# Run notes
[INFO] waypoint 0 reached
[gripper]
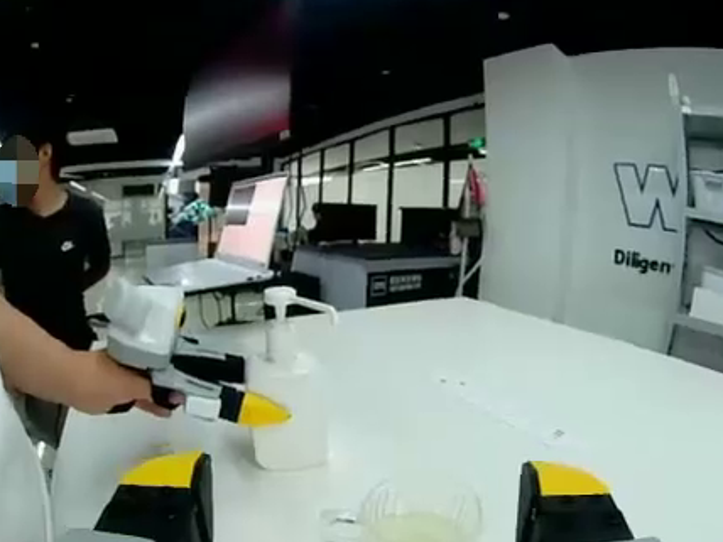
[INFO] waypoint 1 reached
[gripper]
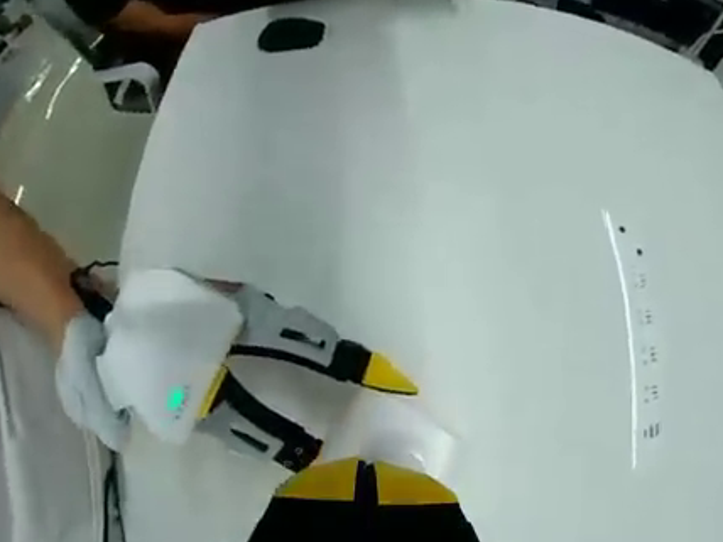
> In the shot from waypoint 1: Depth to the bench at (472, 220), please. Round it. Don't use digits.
thirty-five centimetres
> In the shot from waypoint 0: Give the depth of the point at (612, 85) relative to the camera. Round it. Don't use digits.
one hundred ninety-six centimetres
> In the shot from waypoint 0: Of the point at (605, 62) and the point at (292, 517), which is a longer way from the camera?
the point at (605, 62)
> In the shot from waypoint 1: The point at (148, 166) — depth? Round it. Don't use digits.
forty centimetres
